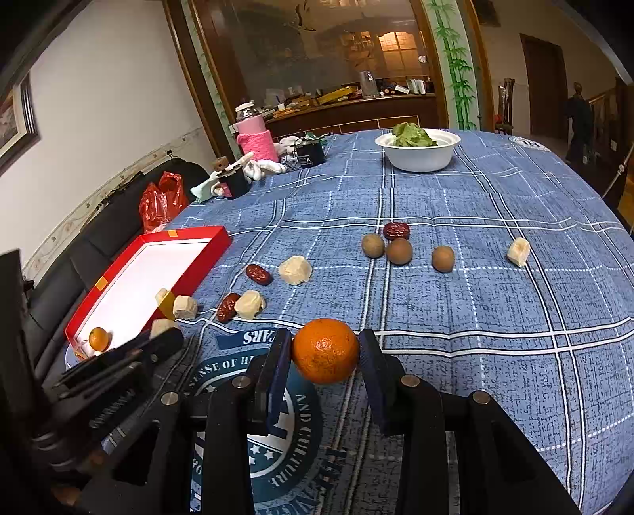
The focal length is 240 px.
If things can only be pushed leftward in the camera's view, which of the round brown fruit at (x=399, y=251) or the pale cylindrical chunk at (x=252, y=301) should be pushed to widen the gap between them?
1. the round brown fruit
2. the pale cylindrical chunk
2

Suppose another picture is butted against this photo's right edge. Is the red-rimmed white tray at (x=170, y=260) nearer that shared border than the opposite edge?
1. yes
2. no
2

In a depth visualization where nearer surfaces are drawn brighter, which would appear brighter, the pale cylindrical chunk or the orange at (x=324, y=346)?
1. the orange
2. the pale cylindrical chunk
1

Tap the pale cylindrical chunk on its left side, camera view. Does the pale cylindrical chunk end up closer or farther, relative to the round brown fruit at (x=399, y=251)?
1. farther
2. closer
2

